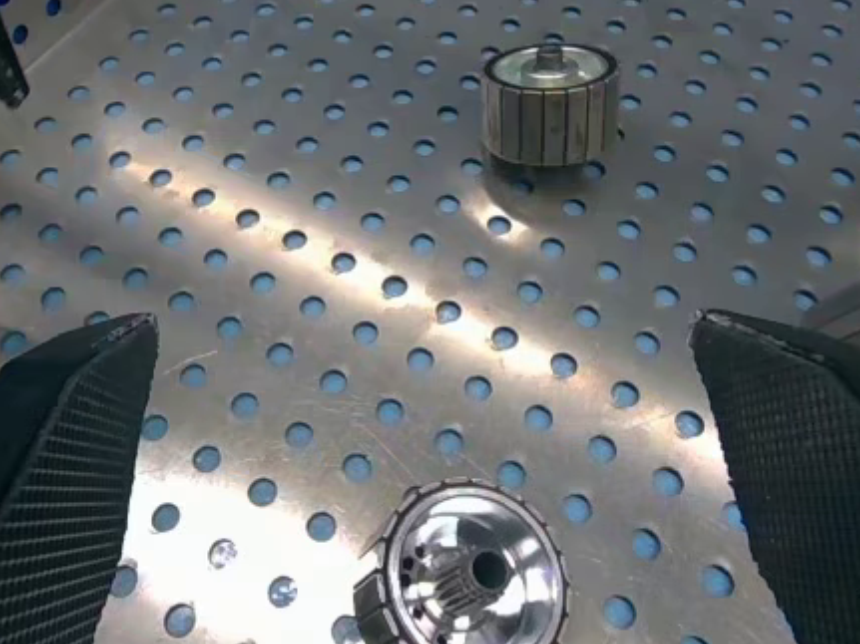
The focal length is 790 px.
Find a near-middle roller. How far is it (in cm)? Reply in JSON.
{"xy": [465, 587], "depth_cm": 14.7}
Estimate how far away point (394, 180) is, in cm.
24.6
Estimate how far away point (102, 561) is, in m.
0.082
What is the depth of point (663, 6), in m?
0.286
